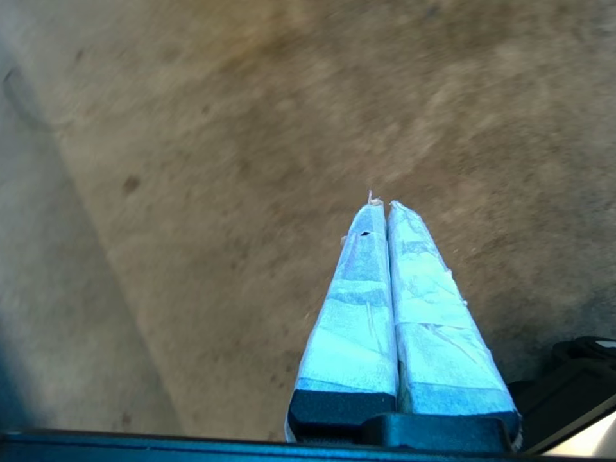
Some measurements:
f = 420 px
What's the depth of the surface at column 244, row 231 in this frame?
A: 31 cm B: 56 cm
Answer:
B: 56 cm
I'd like the distance from the camera to the surface at column 118, row 298.
A: 38 cm B: 24 cm C: 91 cm D: 59 cm
Answer:
D: 59 cm
How far from the camera would you say the surface at column 6, row 23 is?
A: 57 cm B: 34 cm
Answer:
A: 57 cm
